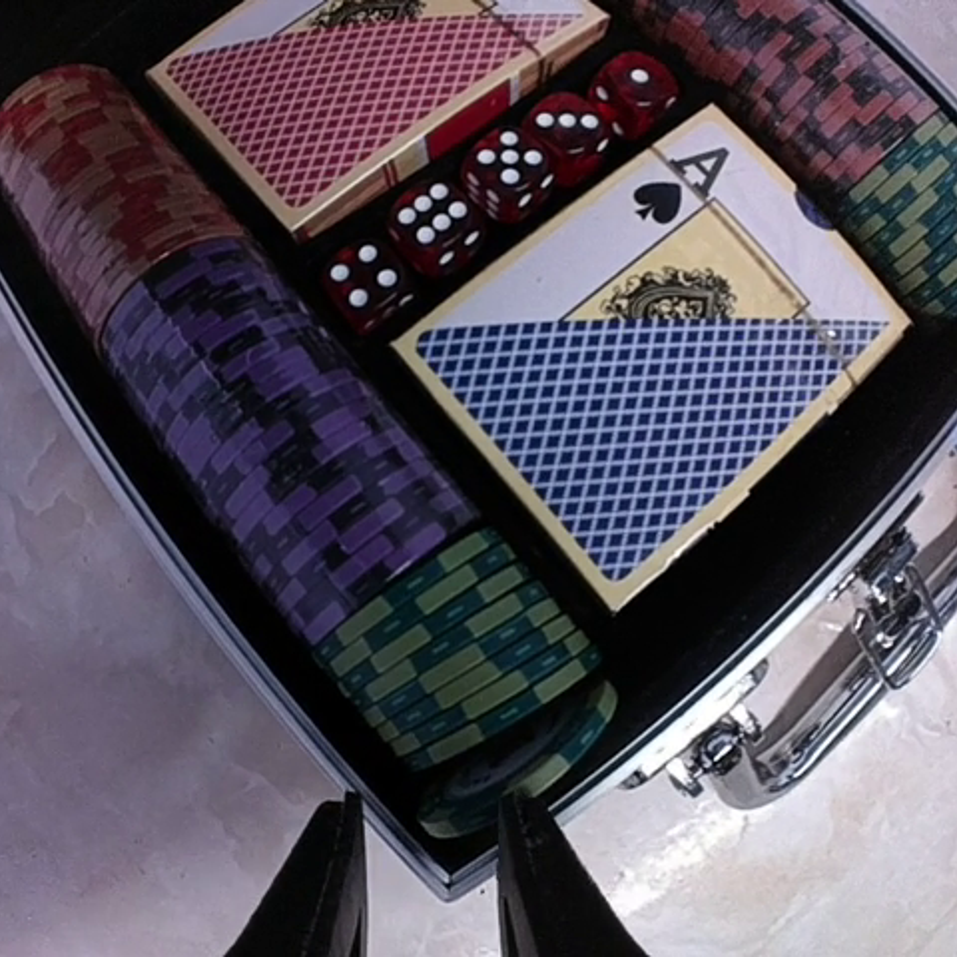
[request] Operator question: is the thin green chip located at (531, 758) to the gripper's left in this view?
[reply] nope
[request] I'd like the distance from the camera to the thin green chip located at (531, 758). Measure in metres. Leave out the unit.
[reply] 0.10
